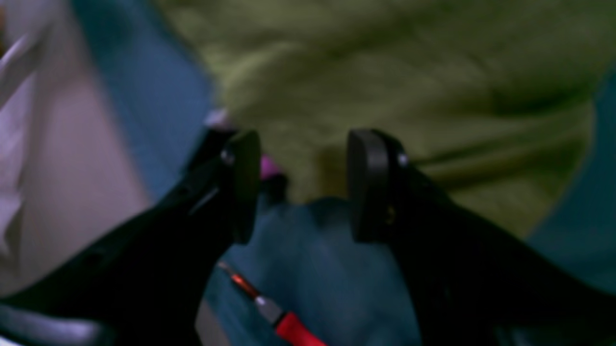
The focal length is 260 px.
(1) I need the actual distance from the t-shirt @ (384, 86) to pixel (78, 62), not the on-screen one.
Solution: Approximately 280 millimeters.
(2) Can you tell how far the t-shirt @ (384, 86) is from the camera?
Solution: Approximately 160 millimeters.
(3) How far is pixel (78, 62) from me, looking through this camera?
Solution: Approximately 240 millimeters.
